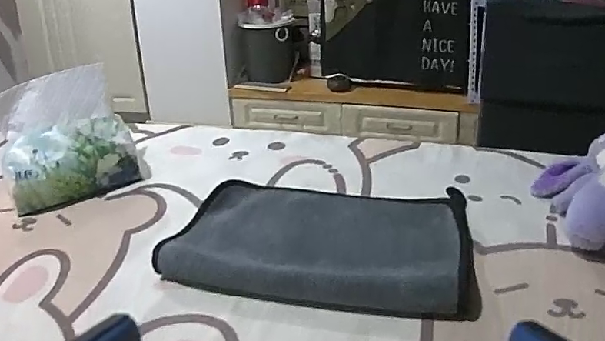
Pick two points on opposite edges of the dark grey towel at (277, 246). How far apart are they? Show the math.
Physical span ≈ 30.5 cm
Edges: (162, 242), (471, 254)
Span in pixels = √((471 − 162)² + (254 − 242)²) = 309 px
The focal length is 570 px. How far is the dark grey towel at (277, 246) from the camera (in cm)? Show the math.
Distance from the camera = focal length × physical span / span in pixels = 570 × 30.5 / 309 = 56.3 cm
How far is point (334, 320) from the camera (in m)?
0.50
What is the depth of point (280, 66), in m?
2.45
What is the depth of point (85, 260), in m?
0.58
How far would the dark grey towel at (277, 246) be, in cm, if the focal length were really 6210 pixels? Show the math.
Distance from the camera = focal length × physical span / span in pixels = 6210 × 30.5 / 309 = 613.0 cm
